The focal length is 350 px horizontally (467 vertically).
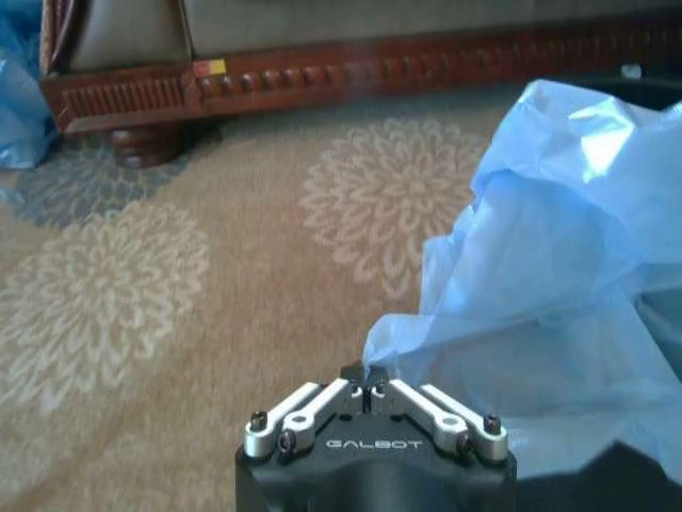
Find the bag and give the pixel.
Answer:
(554, 288)

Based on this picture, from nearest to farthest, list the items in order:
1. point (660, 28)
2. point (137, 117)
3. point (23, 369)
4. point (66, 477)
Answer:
1. point (66, 477)
2. point (23, 369)
3. point (137, 117)
4. point (660, 28)

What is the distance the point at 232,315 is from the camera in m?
0.49

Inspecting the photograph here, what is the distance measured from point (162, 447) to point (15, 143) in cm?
68.3

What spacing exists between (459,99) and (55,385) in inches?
35.59

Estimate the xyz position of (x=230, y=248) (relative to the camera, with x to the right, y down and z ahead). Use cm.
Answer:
(-19.3, -1.4, 58.1)

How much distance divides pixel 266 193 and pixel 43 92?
41.7 centimetres

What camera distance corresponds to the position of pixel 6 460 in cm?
37.3

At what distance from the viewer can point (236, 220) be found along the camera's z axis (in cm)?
62.6

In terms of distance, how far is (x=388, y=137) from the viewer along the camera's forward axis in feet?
2.58

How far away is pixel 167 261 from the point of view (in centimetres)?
56.4

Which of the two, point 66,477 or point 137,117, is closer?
point 66,477

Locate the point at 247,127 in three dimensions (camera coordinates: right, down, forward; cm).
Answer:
(-23.6, -23.6, 83.2)

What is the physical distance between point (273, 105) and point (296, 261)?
0.928 ft

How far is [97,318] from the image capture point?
19.40 inches

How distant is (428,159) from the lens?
728 millimetres

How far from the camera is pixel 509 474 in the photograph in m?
0.10

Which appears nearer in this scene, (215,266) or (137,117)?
(215,266)
